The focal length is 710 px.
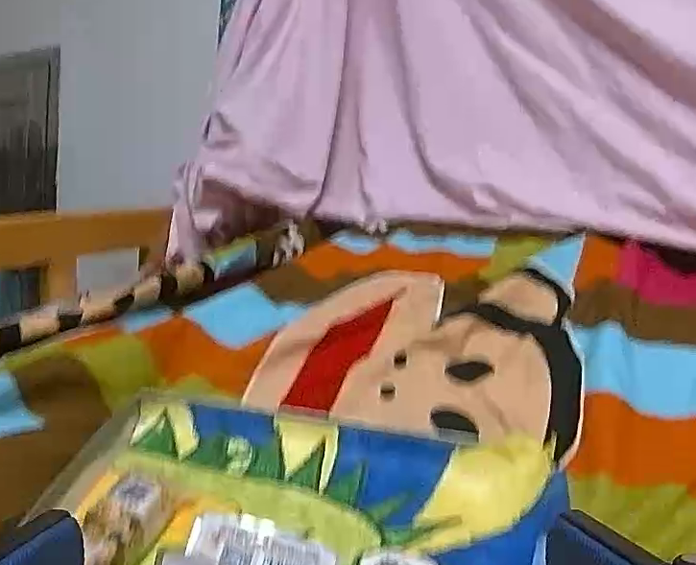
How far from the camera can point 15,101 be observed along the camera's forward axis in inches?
66.28

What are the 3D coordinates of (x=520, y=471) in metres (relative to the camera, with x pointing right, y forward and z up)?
(0.141, 0.555, -0.151)

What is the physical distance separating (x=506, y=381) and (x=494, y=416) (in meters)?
0.042

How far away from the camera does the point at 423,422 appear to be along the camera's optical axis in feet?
2.071

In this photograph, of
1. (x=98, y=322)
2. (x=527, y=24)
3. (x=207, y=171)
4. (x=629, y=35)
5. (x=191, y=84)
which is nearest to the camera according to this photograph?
(x=98, y=322)

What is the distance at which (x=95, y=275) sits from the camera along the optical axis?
38.49 inches

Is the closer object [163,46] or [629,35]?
[629,35]

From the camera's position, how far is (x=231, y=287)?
89.7 cm

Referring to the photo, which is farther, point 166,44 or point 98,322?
point 166,44

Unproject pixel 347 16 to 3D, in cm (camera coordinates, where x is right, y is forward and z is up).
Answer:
(0.1, 111.1, 43.2)

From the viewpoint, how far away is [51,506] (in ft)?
1.470

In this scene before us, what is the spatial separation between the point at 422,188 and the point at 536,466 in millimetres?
506

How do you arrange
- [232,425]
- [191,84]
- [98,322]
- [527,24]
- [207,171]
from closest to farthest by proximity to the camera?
[232,425] < [98,322] < [527,24] < [207,171] < [191,84]

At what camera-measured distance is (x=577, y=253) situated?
774 mm

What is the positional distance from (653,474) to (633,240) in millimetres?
318

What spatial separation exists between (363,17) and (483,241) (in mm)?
484

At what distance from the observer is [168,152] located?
1.479 meters

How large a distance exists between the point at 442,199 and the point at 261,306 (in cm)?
30.5

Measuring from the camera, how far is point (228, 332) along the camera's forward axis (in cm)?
73.3

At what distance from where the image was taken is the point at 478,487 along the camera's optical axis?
0.554 meters

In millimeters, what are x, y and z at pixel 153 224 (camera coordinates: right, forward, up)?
(-280, 1010, 86)

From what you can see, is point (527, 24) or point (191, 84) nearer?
point (527, 24)

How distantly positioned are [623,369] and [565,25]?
19.38 inches
